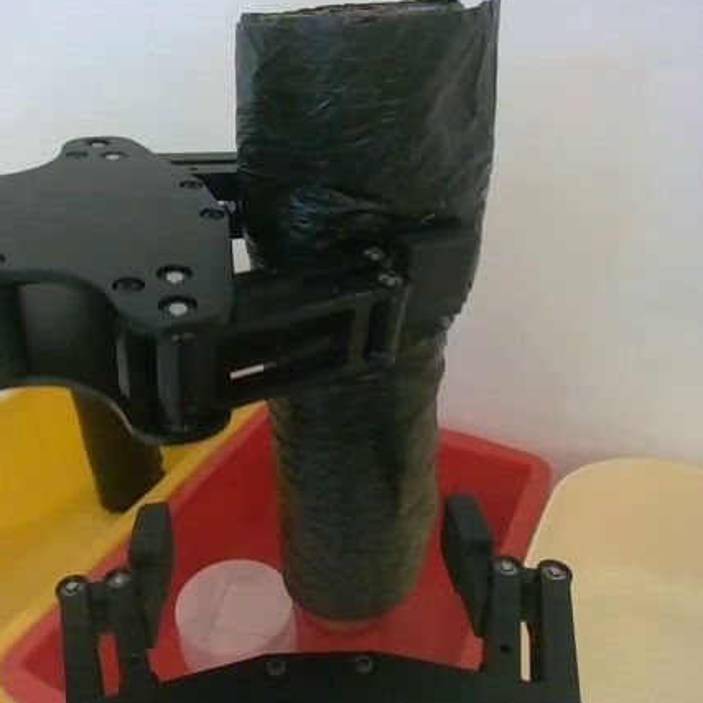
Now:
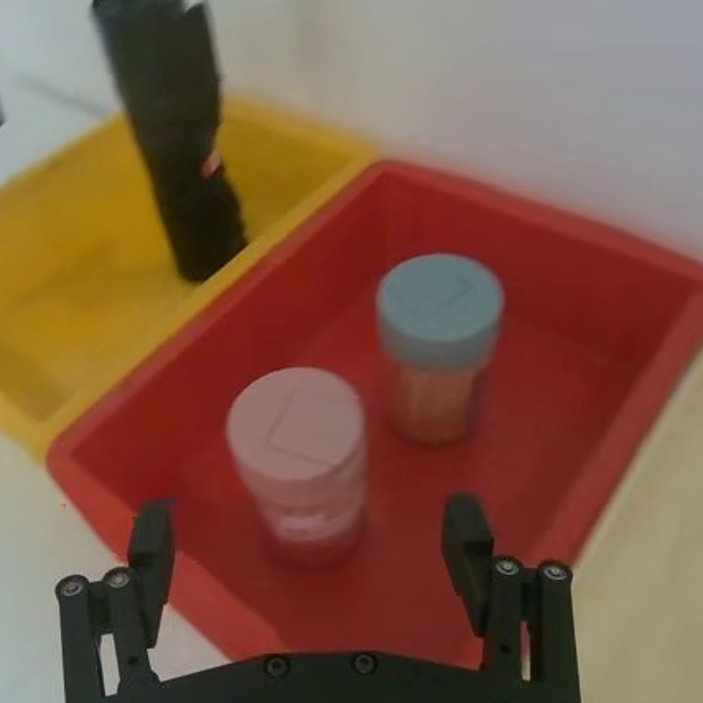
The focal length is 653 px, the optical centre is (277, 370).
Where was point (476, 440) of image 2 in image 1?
[386, 624]
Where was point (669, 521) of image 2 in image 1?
hidden
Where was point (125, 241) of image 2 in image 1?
[50, 482]
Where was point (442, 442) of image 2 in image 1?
[357, 628]
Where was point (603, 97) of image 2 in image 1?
hidden
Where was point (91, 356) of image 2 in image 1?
[21, 588]
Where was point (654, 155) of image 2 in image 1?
[479, 380]
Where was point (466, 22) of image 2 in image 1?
hidden
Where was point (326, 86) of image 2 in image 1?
hidden
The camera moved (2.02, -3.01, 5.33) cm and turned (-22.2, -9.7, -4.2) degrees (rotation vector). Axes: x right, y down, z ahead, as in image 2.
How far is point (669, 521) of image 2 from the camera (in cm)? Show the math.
Same point in image 1: hidden, so can't triangulate
Depth by eye ≈ 28.0 cm
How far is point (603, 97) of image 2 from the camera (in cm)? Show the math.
Same point in image 1: hidden, so can't triangulate
Depth by eye ≈ 28.4 cm
